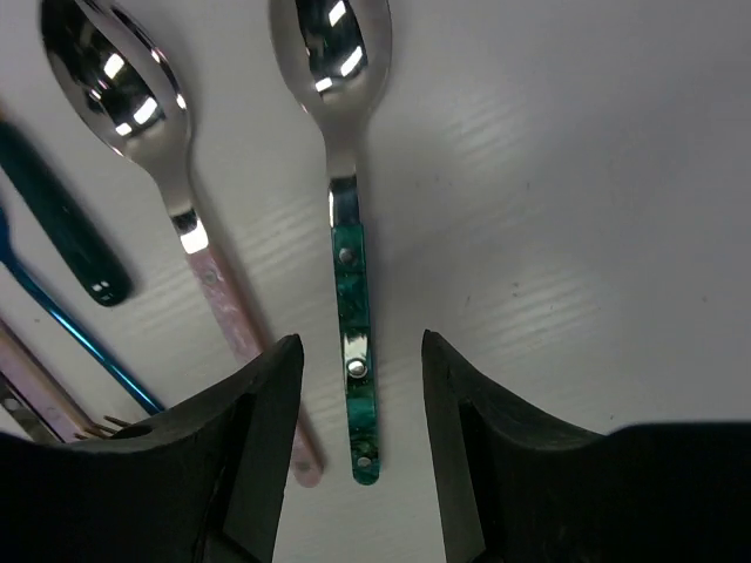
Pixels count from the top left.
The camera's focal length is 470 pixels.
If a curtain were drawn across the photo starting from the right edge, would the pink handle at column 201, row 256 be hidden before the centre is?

no

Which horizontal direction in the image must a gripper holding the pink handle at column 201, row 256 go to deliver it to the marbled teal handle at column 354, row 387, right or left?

right

